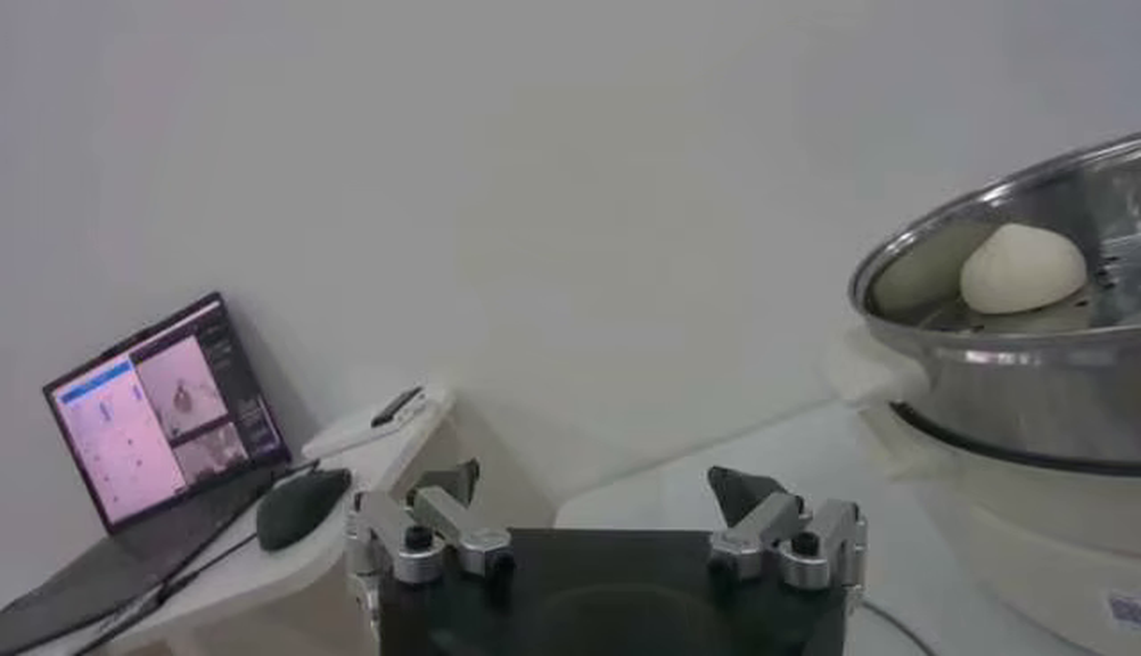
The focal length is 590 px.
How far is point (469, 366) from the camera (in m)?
0.766
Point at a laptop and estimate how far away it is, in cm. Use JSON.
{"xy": [152, 418], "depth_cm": 83.1}
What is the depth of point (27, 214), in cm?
79.8
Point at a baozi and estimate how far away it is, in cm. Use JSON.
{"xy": [1020, 270], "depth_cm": 40.6}
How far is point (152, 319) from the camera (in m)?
0.819
